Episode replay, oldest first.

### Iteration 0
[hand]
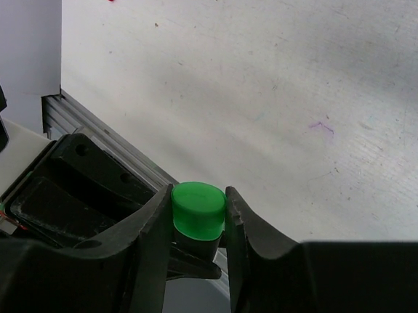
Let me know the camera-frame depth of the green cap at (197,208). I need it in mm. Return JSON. {"answer_mm": 130}
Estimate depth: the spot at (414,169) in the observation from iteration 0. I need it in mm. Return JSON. {"answer_mm": 256}
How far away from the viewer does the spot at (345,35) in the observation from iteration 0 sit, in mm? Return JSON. {"answer_mm": 262}

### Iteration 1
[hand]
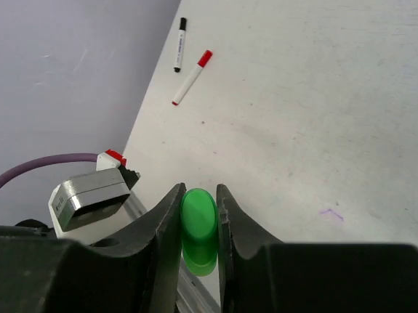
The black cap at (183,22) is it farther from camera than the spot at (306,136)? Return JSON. {"answer": true}
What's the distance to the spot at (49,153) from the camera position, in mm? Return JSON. {"answer_mm": 670}
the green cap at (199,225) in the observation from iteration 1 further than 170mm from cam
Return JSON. {"answer": false}
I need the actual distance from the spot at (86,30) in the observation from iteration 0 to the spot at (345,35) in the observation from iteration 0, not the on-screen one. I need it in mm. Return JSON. {"answer_mm": 434}
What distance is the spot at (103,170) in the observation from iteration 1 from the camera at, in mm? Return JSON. {"answer_mm": 202}
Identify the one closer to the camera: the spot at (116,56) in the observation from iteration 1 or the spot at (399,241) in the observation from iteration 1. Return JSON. {"answer": "spot at (399,241) in the observation from iteration 1"}
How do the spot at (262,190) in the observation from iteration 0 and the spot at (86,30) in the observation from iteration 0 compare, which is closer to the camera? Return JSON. {"answer": "spot at (262,190) in the observation from iteration 0"}
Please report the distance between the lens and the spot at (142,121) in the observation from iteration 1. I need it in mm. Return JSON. {"answer_mm": 660}
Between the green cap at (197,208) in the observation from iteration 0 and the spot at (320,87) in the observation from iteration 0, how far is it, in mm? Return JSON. {"answer_mm": 219}
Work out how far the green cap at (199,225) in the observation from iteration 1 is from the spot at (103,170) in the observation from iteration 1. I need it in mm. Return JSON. {"answer_mm": 105}
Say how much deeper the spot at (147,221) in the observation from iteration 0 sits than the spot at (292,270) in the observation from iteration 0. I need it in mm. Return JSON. {"answer_mm": 54}
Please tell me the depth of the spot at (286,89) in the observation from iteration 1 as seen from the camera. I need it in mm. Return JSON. {"answer_mm": 372}
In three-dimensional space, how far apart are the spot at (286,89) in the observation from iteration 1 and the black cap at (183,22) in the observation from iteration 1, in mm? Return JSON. {"answer_mm": 343}
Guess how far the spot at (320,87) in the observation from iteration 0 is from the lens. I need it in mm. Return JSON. {"answer_mm": 289}
